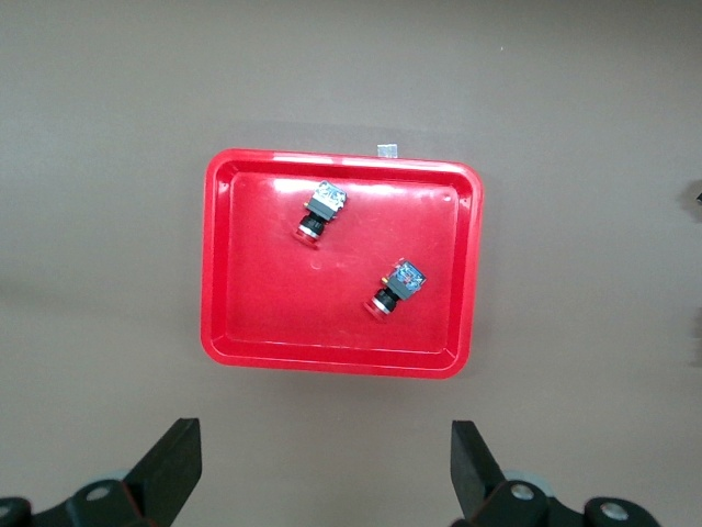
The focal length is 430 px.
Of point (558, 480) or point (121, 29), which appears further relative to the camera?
point (558, 480)

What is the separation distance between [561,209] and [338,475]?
45.3cm

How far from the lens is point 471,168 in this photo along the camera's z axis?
0.50m

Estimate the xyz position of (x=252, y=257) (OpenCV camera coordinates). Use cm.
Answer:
(-12.9, -1.4, 54.2)

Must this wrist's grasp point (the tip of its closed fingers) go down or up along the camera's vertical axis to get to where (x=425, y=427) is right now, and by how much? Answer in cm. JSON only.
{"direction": "down", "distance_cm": 14.8}

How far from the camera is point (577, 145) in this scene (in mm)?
524

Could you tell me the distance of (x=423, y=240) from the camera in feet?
1.76

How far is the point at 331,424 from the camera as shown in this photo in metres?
0.56

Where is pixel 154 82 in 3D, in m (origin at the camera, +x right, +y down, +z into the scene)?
(-0.249, -0.230, 0.524)

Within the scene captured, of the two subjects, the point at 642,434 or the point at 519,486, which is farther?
the point at 642,434

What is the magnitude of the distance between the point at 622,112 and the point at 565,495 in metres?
0.50

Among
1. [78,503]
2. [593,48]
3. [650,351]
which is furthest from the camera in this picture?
[650,351]

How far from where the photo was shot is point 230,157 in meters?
0.50

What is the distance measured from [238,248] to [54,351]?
0.28 meters

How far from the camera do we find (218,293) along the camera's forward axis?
53.3 centimetres

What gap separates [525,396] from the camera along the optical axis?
55.5 cm

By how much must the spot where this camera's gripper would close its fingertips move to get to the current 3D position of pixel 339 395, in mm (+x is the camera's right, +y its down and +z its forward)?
(-9, 105, 394)

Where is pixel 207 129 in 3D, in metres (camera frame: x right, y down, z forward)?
(-0.183, -0.174, 0.528)

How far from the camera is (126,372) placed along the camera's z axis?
0.56 metres

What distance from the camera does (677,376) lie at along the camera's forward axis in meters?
0.55

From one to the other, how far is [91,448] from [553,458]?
62.2 centimetres

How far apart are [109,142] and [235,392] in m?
0.36

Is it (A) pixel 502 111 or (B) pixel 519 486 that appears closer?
(B) pixel 519 486

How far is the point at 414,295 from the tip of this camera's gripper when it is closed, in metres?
0.39

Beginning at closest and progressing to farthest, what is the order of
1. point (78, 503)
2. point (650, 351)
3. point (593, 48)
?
point (78, 503) < point (593, 48) < point (650, 351)

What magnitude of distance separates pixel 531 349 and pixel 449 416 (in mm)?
138

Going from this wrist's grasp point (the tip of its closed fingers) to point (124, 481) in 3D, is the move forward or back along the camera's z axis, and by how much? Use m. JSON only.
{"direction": "back", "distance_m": 0.051}
